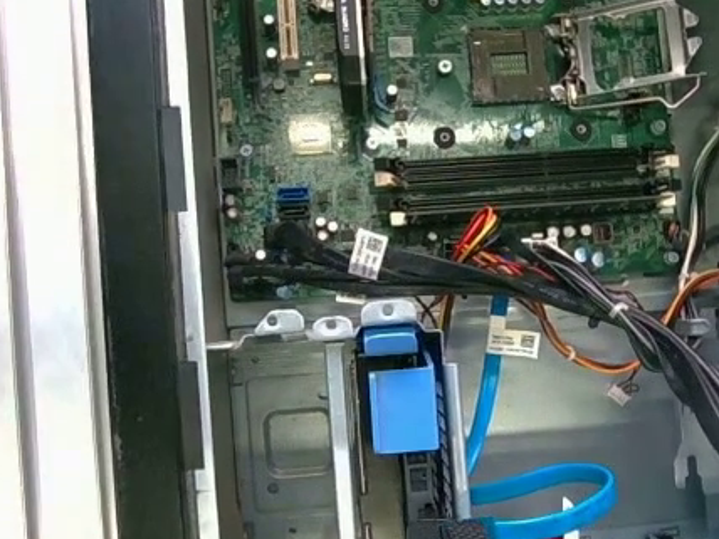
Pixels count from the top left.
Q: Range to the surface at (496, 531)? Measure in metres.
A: Roughly 0.198 m
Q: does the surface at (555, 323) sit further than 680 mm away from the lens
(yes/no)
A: No
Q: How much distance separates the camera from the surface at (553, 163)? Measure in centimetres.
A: Roughly 34.9 cm
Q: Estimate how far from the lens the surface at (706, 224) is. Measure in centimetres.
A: Roughly 35.2 cm
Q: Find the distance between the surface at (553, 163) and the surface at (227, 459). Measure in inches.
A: Roughly 8.9 in
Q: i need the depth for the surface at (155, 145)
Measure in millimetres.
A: Roughly 198 mm
